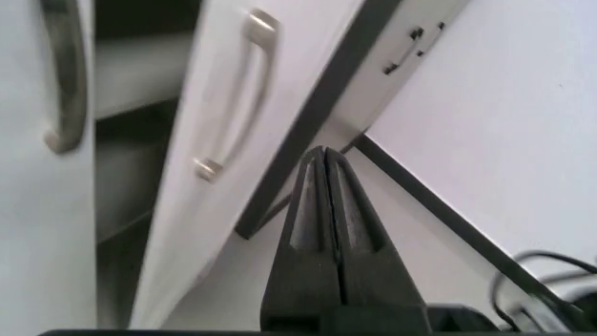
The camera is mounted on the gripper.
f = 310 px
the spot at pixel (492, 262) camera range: 1.34 m.
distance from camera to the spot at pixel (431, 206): 1.37 m.
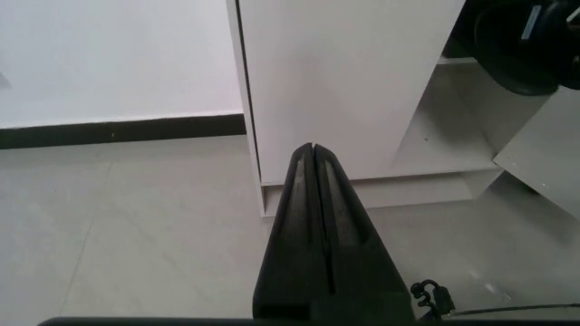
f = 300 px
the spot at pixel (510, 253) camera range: 0.66 m.
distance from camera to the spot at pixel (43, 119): 0.75 m.
